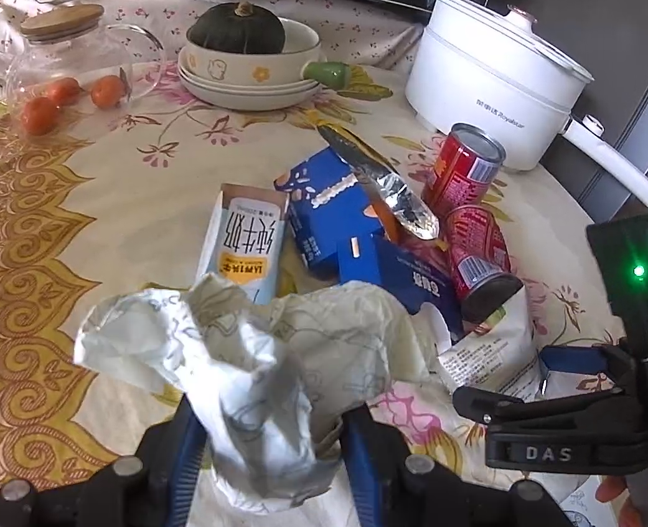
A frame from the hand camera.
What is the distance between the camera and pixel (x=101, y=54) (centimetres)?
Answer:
27.9cm
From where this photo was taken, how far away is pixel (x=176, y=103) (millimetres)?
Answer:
370mm
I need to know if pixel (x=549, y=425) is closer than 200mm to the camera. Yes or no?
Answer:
Yes
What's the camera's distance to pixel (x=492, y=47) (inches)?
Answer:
13.4in
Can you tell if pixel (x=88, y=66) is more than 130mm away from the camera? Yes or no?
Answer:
Yes
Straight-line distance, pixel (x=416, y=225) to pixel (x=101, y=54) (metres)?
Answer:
0.321m
